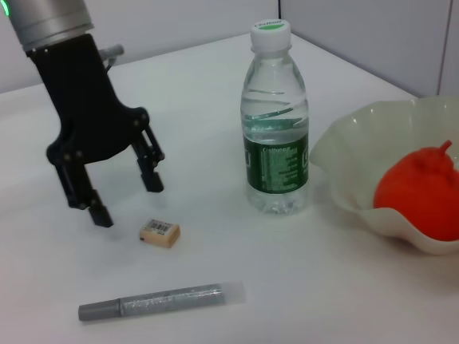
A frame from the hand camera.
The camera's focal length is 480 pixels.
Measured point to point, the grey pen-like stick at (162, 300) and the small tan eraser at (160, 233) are 3.0 inches apart.
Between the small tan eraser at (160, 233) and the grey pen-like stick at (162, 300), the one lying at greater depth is the small tan eraser.
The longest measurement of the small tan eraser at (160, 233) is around 1.4 inches.
